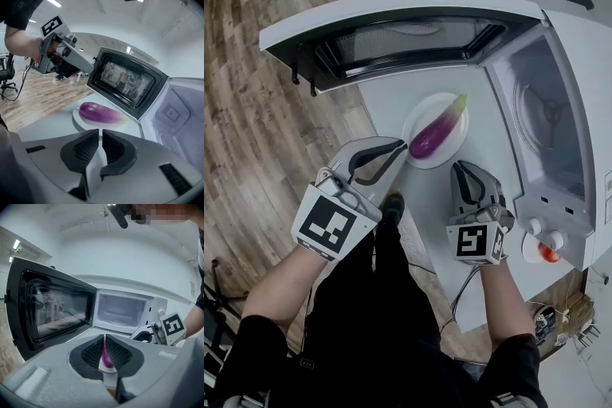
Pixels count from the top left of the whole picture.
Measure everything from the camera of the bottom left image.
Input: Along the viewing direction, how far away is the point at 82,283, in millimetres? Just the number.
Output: 226
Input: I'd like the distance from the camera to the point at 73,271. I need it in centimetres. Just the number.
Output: 142.9
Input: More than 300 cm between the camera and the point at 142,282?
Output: No.
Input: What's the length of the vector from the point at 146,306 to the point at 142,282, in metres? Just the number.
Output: 1.177
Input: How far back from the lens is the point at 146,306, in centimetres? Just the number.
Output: 29.4
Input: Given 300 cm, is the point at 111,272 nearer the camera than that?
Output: Yes.
